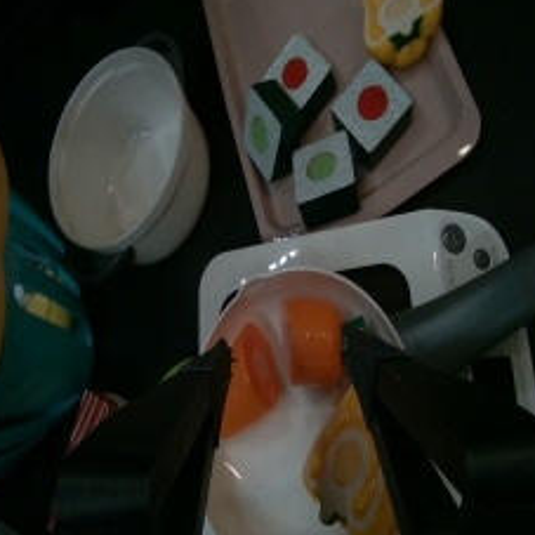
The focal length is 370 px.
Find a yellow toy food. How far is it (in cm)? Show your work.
Position in the image: (401, 24)
Edge pixels: (366, 28), (439, 28)
Span in pixels = 439 - 366 = 73 px
Real span ~ 4.6 cm
Distance = focal length * real span / span in pixels = 370 * 4.6 / 73 = 23.3 cm
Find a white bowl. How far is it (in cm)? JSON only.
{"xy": [128, 159], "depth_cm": 31.1}
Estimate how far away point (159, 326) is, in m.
0.280
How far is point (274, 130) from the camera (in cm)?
23.7
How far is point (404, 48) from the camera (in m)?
0.239
